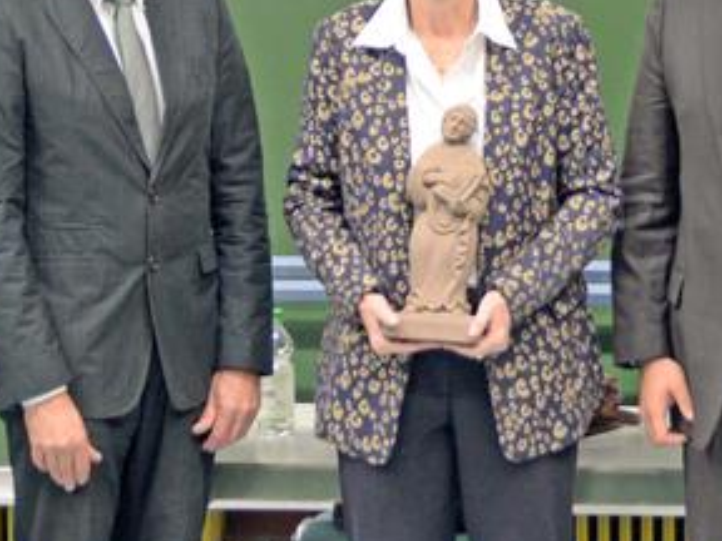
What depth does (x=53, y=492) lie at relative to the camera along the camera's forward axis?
10.6 feet

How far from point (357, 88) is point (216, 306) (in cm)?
44

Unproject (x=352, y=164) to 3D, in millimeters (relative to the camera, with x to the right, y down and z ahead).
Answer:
(-12, -159, 3154)

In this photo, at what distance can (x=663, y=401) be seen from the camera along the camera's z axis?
10.1 ft

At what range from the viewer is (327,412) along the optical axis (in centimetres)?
316

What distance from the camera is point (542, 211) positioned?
10.3ft

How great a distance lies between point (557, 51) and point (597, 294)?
68.4 inches

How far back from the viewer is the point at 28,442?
324 centimetres

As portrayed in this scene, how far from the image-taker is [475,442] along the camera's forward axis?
122 inches

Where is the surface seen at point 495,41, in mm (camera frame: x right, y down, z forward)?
(200, -343, 3131)

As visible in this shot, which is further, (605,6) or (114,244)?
(605,6)

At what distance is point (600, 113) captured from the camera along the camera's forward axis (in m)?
3.18

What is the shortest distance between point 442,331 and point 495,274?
14 centimetres

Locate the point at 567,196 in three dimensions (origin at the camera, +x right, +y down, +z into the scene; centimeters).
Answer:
(31, -11, 316)

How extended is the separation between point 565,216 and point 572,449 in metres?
0.35

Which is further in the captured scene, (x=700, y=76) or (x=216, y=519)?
(x=216, y=519)

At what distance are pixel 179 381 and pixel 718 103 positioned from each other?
93cm

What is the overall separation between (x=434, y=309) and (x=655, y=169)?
41 centimetres

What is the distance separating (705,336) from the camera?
303cm

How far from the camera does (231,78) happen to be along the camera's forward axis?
339cm

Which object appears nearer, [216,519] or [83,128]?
[83,128]
